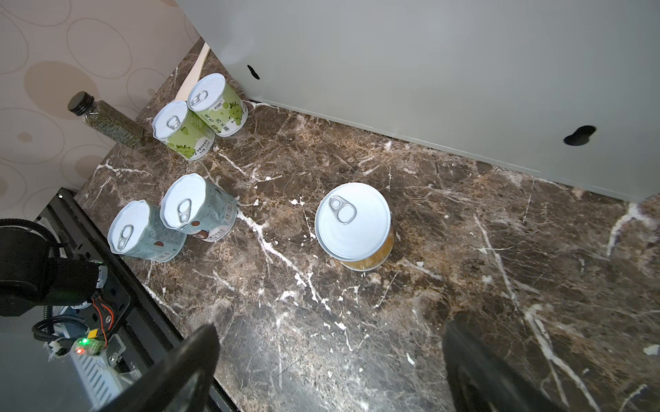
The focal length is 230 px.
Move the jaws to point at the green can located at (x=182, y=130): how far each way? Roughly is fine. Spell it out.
twenty-three centimetres left / two centimetres up
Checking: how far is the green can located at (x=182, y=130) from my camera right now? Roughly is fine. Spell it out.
thirty-seven centimetres
